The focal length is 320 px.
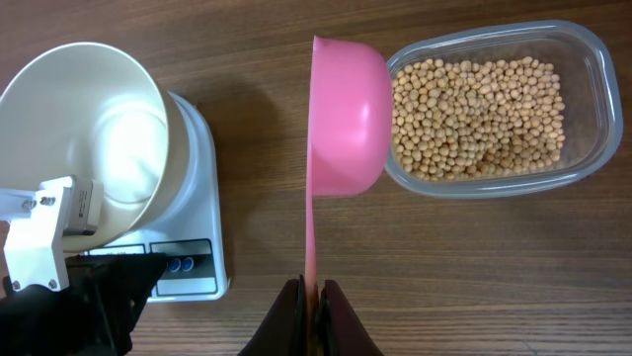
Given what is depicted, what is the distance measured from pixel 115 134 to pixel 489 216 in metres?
0.36

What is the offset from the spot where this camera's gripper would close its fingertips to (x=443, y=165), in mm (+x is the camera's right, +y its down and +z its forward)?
(99, -44, 145)

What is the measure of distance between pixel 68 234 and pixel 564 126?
0.38 meters

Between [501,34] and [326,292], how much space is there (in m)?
0.24

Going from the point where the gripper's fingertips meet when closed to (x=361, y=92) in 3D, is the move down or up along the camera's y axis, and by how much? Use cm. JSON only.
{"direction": "up", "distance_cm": 6.3}

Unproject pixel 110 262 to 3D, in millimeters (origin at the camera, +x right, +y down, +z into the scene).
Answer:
(-144, 60, 225)

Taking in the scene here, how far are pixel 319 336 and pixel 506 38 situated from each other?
0.818ft

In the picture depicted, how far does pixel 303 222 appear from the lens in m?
0.32

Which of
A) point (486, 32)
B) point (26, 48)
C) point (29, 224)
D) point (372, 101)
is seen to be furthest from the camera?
point (26, 48)

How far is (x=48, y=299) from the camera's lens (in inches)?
7.96

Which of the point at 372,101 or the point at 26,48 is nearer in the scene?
the point at 372,101

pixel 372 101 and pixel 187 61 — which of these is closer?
pixel 372 101

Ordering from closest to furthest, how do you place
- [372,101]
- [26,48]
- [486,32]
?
[372,101]
[486,32]
[26,48]

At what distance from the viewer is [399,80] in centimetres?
24.6

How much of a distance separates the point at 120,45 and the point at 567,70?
0.44m

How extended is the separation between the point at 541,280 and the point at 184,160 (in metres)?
0.33

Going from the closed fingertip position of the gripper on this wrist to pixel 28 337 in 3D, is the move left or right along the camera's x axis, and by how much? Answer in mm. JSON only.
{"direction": "left", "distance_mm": 166}

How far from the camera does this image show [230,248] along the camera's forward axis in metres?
0.33

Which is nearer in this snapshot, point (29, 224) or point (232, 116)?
point (29, 224)

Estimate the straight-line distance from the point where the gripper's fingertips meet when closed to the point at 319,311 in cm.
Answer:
1.1

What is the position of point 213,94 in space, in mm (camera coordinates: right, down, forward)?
(-107, -90, 345)

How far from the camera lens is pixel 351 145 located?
108 mm

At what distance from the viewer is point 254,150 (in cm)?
33.2

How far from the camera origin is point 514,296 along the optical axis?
28.0 cm

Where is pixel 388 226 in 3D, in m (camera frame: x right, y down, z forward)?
(0.072, 0.047, 0.303)

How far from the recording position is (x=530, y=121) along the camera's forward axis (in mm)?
257

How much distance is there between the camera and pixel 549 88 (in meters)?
0.25
